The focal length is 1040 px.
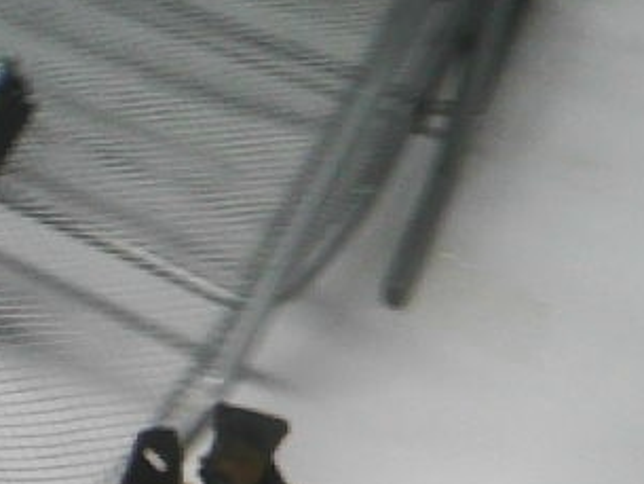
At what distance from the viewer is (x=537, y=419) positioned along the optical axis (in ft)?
1.242

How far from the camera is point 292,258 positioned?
0.859ft

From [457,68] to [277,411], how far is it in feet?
0.456

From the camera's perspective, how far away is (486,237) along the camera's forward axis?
42.5 cm

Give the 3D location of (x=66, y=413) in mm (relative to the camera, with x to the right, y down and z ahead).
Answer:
(-88, 60, 354)

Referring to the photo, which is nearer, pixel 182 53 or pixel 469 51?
pixel 469 51

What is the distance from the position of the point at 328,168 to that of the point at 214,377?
2.76 inches

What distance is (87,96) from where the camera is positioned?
0.440 m

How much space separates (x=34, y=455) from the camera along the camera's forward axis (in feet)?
1.128

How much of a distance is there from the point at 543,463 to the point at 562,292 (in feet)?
0.240

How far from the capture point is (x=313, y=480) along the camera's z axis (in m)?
0.353

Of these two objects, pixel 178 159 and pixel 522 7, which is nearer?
pixel 178 159

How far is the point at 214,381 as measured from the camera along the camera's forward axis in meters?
0.236

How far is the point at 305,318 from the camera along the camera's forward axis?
39.1 cm

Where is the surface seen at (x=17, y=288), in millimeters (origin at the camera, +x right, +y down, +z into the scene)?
(-114, 18, 382)

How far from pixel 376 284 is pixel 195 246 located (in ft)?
0.234

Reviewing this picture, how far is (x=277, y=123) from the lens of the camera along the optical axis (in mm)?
444

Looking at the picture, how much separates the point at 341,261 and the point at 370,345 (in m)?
0.038

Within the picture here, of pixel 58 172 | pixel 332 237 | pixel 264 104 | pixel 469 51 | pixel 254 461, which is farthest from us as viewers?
pixel 264 104

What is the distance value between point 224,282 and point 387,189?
0.083 metres

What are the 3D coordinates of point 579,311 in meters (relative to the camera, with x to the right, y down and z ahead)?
(0.095, 0.026, 0.409)

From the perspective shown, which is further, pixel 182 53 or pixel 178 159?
pixel 182 53

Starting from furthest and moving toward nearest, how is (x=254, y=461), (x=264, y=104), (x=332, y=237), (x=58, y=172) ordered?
1. (x=264, y=104)
2. (x=58, y=172)
3. (x=332, y=237)
4. (x=254, y=461)
